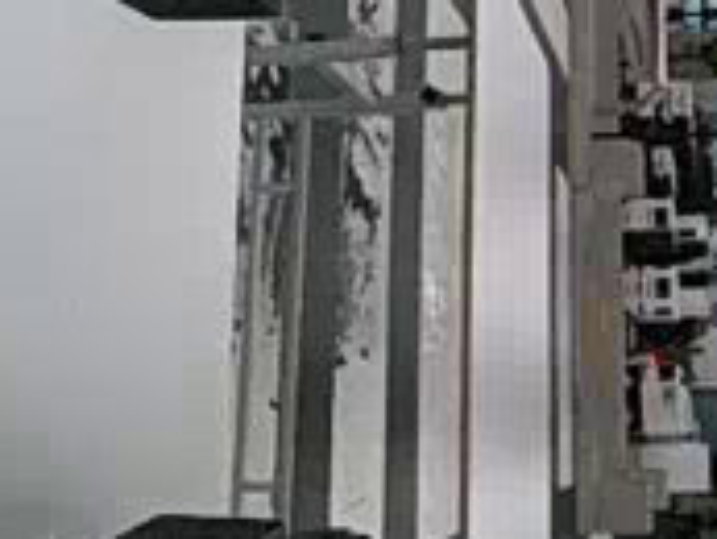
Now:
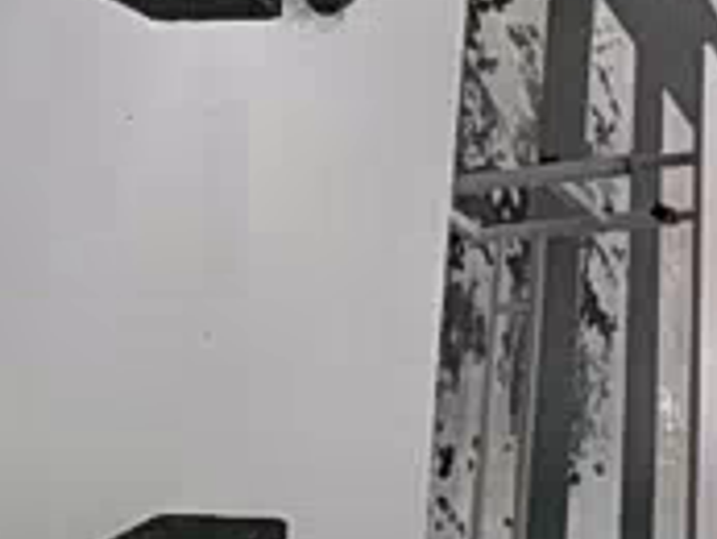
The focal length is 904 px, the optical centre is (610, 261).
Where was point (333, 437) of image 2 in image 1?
[143, 293]
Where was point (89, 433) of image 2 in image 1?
out of view
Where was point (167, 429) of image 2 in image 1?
out of view
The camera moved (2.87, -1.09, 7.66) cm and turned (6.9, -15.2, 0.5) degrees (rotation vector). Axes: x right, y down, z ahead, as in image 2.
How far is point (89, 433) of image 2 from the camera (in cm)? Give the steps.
In image 1: out of view, so can't triangulate
Depth ≈ 38.2 cm
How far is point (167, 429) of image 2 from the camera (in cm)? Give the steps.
In image 1: out of view, so can't triangulate
Depth ≈ 42.0 cm
